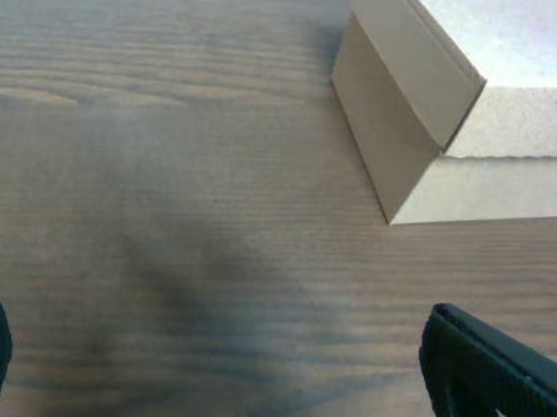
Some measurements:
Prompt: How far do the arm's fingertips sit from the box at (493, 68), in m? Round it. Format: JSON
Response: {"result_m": 0.16}

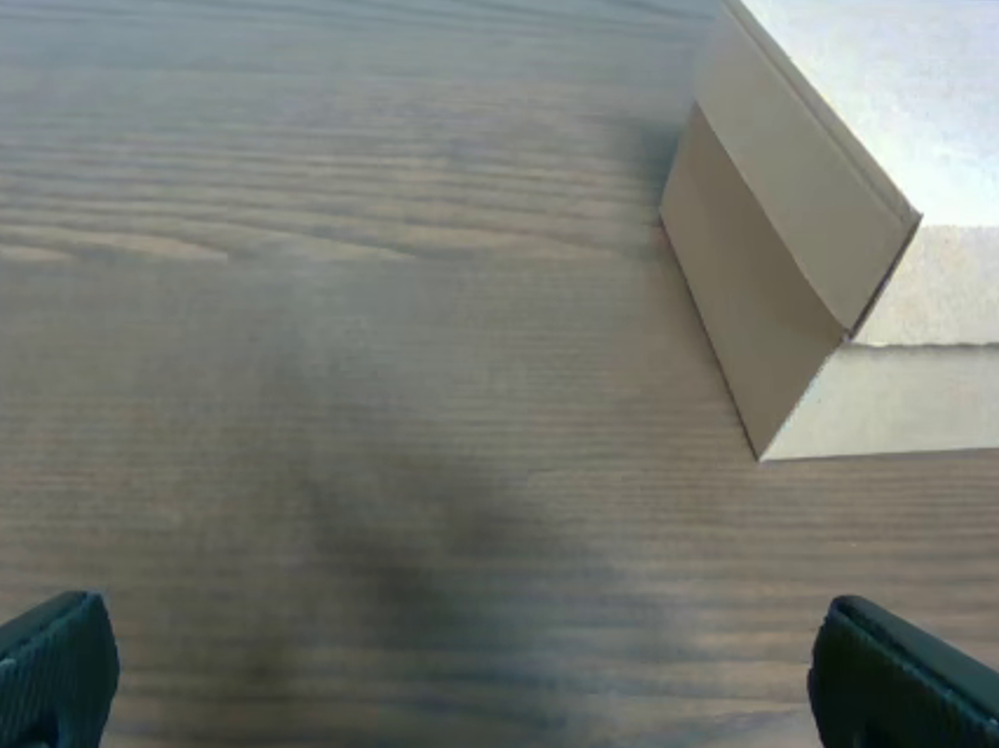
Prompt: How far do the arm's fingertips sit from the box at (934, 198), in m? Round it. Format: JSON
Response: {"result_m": 0.16}

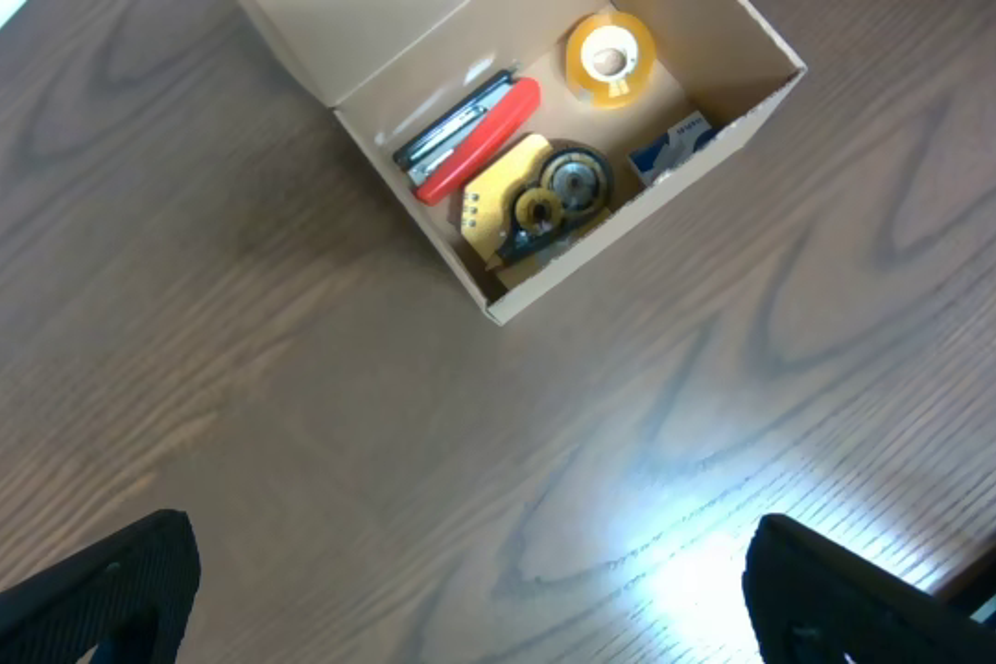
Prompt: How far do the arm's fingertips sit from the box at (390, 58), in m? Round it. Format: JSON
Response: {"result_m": 0.28}

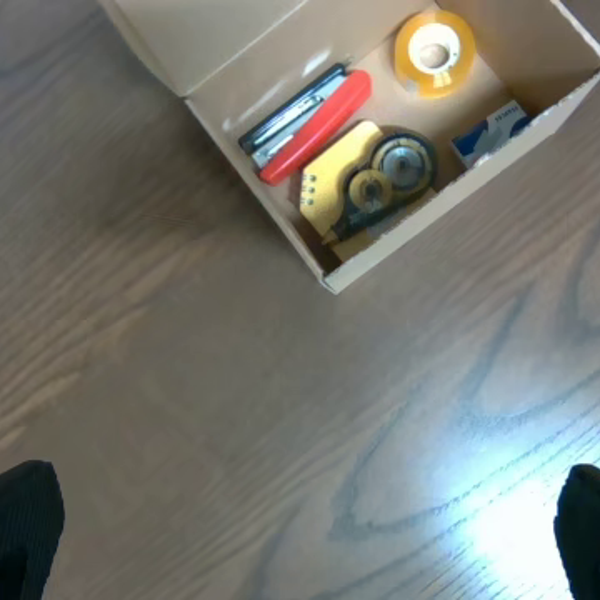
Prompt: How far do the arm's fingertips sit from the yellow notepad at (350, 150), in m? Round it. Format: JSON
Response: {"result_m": 0.32}

